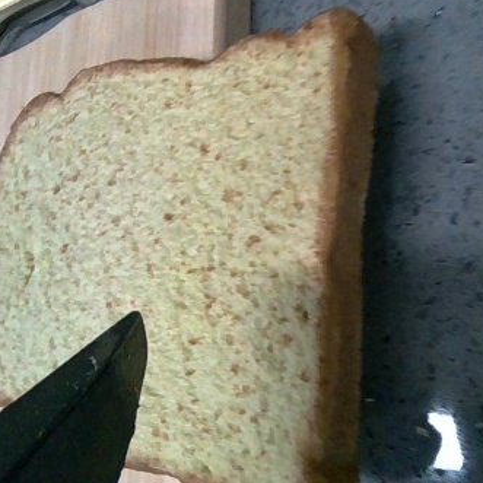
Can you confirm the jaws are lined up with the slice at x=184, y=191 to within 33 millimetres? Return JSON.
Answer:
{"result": false}
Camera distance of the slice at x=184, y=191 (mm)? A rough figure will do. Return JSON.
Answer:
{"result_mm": 149}
